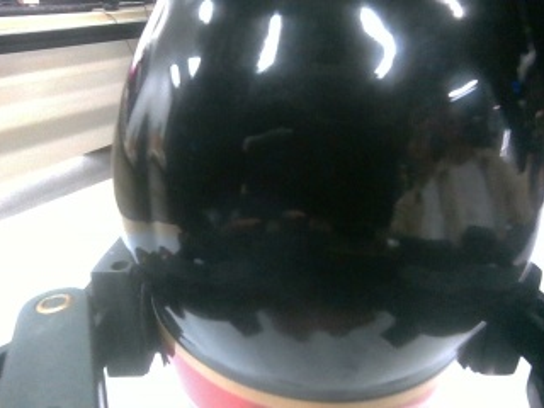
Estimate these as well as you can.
The depth of point (216, 77) is 4.9 centimeters.
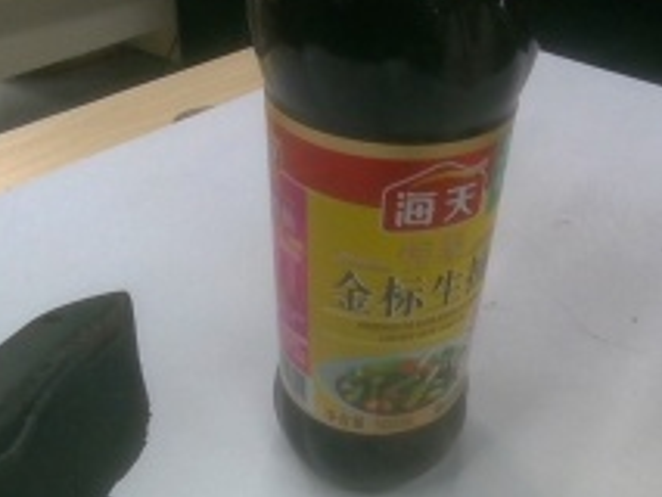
The depth of point (20, 94) is 180.0 centimeters.
